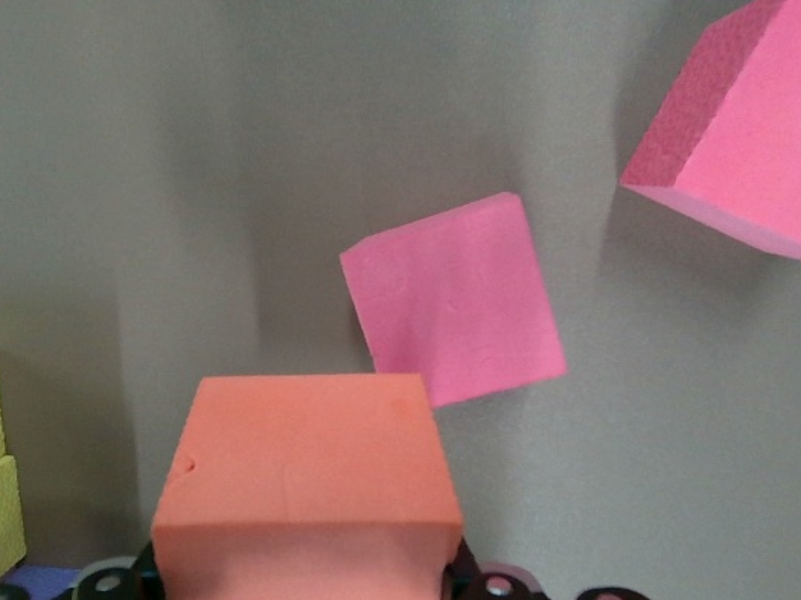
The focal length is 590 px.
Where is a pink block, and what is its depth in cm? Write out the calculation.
Location: (445, 285)
Edges: (427, 218), (478, 395)
Apparent size = √((478 - 427)² + (395 - 218)²) = 184 px
Real size ≈ 6.0 cm
Distance from the camera = focal length × real size / apparent size = 590 × 6.0 / 184 = 19.2 cm
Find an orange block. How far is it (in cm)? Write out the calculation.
Location: (306, 524)
Edges: (153, 529), (460, 529)
Apparent size = 460 - 153 = 307 px
Real size ≈ 6.0 cm
Distance from the camera = focal length × real size / apparent size = 590 × 6.0 / 307 = 11.5 cm
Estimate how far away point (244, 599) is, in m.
0.119
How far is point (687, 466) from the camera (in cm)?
24.8
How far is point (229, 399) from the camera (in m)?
0.152
